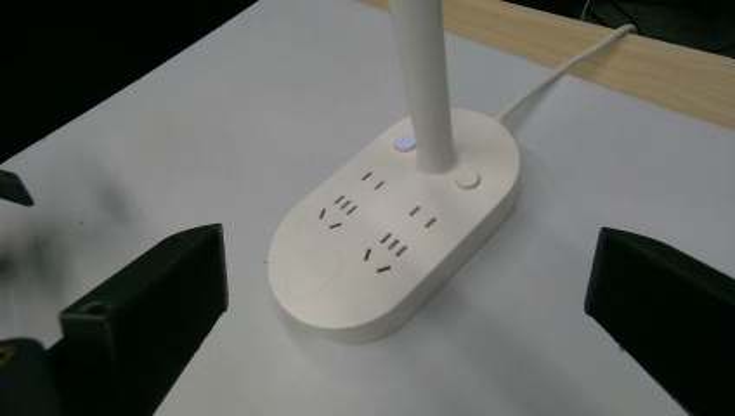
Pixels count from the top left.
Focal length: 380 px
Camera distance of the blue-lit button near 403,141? Maybe 252 millimetres.
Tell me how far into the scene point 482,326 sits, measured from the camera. Roughly 206 millimetres.
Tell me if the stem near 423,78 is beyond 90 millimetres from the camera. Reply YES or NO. YES
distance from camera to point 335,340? Roughly 214 millimetres from the viewpoint.
